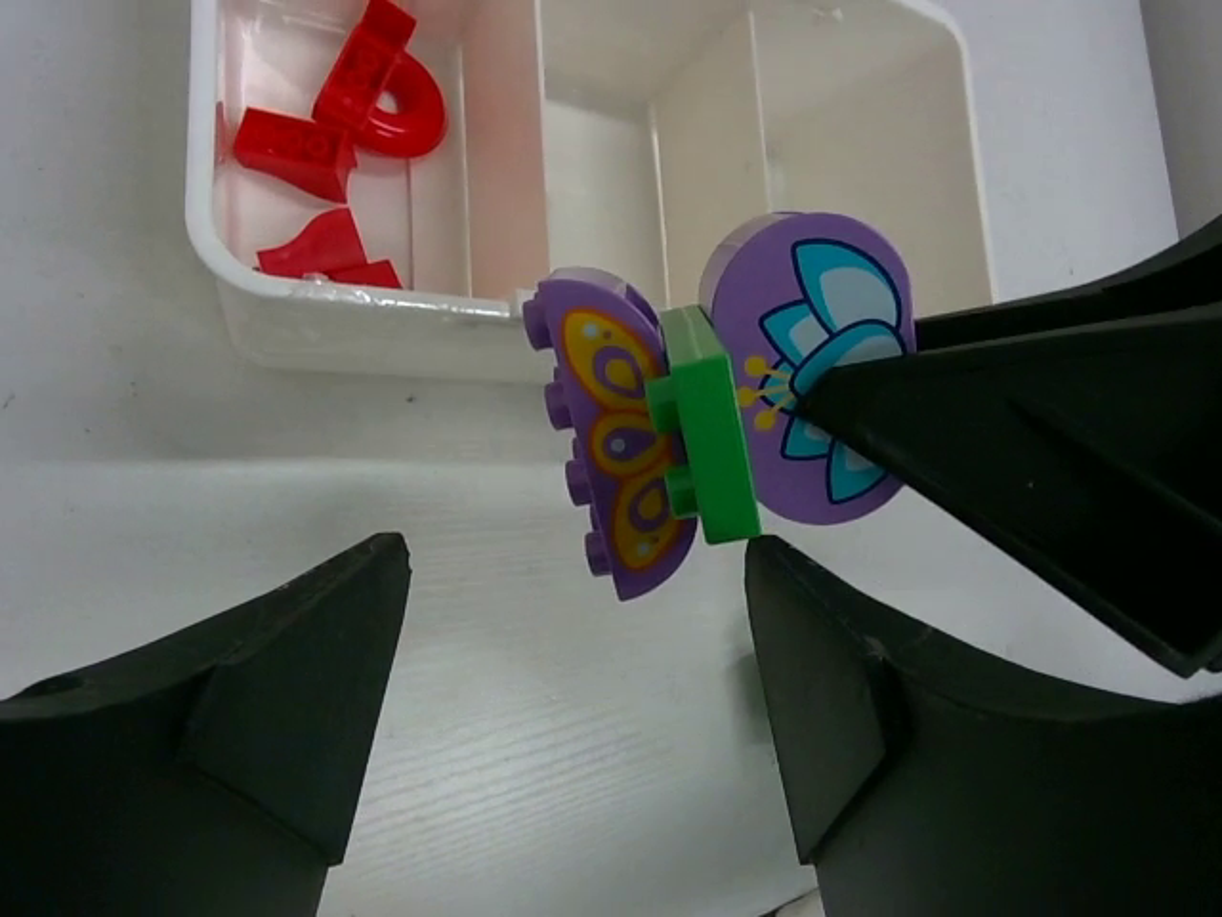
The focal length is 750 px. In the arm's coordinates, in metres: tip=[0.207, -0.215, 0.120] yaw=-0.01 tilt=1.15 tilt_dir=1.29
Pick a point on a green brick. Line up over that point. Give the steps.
Green brick: pixel (703, 430)
Spot straight below the gripper: (586, 550)
Gap right in the image ~ -0.003 m
Gap up in the image ~ 0.015 m
Image right, in the arm's axes = (cos(yaw), sin(yaw)) = (cos(-0.01), sin(-0.01)) = (1.000, -0.010)
Image up, in the arm's axes = (-sin(yaw), cos(yaw)) = (0.010, 1.000)
Move = gap right * image right + gap up * image up = -0.003 * (1.000, -0.010) + 0.015 * (0.010, 1.000) = (-0.003, 0.015) m
New position = tip + move = (0.207, -0.215) + (-0.003, 0.015) = (0.204, -0.200) m
Length of the move = sqrt((-0.003)**2 + 0.015**2) = 0.015 m
Lined up already (within 0.02 m)? 0.015 < 0.02, so yes
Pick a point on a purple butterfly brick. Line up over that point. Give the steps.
Purple butterfly brick: pixel (621, 449)
Spot straight below the gripper: (586, 550)
Gap right in the image ~ -0.006 m, after correcting for the viewing angle (in raw pixels, the point is right of the landing spot)
Gap up in the image ~ 0.015 m
Image right, in the arm's axes = (cos(yaw), sin(yaw)) = (cos(-0.01), sin(-0.01)) = (1.000, -0.010)
Image up, in the arm's axes = (-sin(yaw), cos(yaw)) = (0.010, 1.000)
Move = gap right * image right + gap up * image up = -0.006 * (1.000, -0.010) + 0.015 * (0.010, 1.000) = (-0.006, 0.015) m
New position = tip + move = (0.207, -0.215) + (-0.006, 0.015) = (0.201, -0.200) m
Length of the move = sqrt((-0.006)**2 + 0.015**2) = 0.016 m
Lined up already (within 0.02 m)? 0.016 < 0.02, so yes
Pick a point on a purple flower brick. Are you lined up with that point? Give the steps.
Purple flower brick: pixel (821, 363)
Spot straight below the gripper: (586, 550)
Gap right in the image ~ 0.034 m
Gap up in the image ~ 0.035 m
Image right, in the arm's axes = (cos(yaw), sin(yaw)) = (cos(-0.01), sin(-0.01)) = (1.000, -0.010)
Image up, in the arm's axes = (-sin(yaw), cos(yaw)) = (0.010, 1.000)
Move = gap right * image right + gap up * image up = 0.034 * (1.000, -0.010) + 0.035 * (0.010, 1.000) = (0.034, 0.035) m
New position = tip + move = (0.207, -0.215) + (0.034, 0.035) = (0.241, -0.180) m
Length of the move = sqrt(0.034**2 + 0.035**2) = 0.049 m
Lined up (within 0.02 m)? 0.049 >= 0.02, so no
